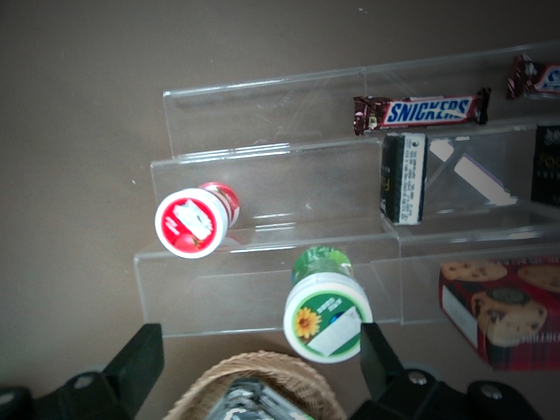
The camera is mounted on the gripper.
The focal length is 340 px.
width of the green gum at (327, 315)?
Just about 5.3 cm.
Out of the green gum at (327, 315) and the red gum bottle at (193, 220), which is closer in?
Looks like the green gum.
